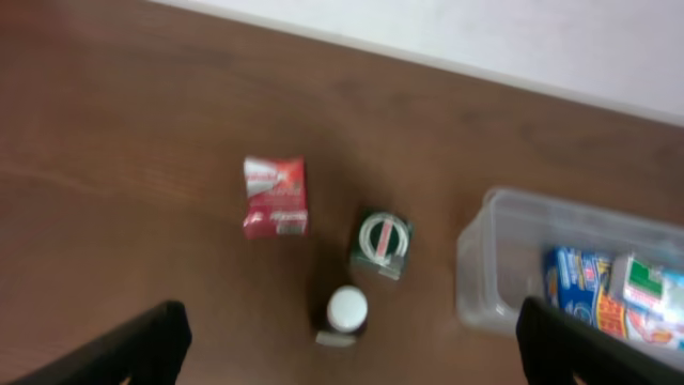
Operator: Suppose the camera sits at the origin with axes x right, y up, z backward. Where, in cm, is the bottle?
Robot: [-0.4, -9.9, -26.2]
